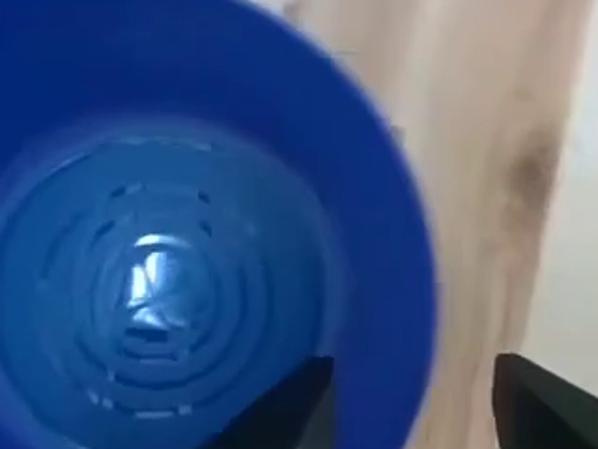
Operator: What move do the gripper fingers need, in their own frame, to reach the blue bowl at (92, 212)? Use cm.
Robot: 7.5 left, then 2.2 up, then 4.4 forward
